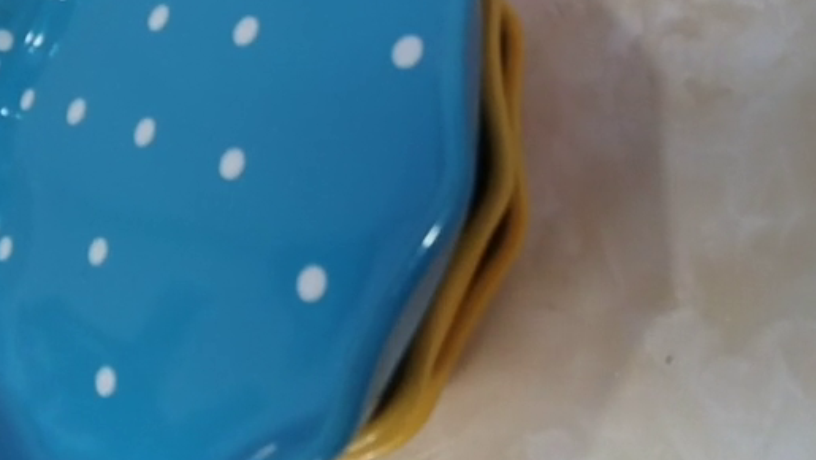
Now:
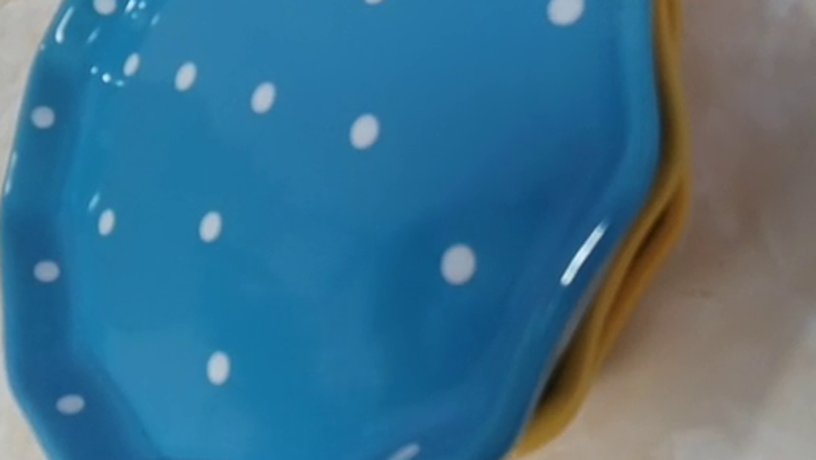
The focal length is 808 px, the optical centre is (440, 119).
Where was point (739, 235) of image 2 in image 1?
[581, 252]
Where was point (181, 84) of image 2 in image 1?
[72, 119]
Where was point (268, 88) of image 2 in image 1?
[149, 123]
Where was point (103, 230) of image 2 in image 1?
[2, 256]
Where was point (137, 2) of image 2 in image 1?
[33, 37]
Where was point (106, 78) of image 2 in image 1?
[4, 112]
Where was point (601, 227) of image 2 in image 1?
[426, 250]
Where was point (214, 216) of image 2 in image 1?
[101, 242]
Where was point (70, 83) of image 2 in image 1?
out of view
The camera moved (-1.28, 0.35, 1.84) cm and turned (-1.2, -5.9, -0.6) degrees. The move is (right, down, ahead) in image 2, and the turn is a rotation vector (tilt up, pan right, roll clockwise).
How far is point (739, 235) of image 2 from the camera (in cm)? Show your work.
Same point in image 1: (581, 252)
Lens distortion: too large to triangulate
Estimated depth ≈ 17.5 cm
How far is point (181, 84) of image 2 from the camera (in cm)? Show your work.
Same point in image 1: (72, 119)
Lens distortion: too large to triangulate
Estimated depth ≈ 20.6 cm
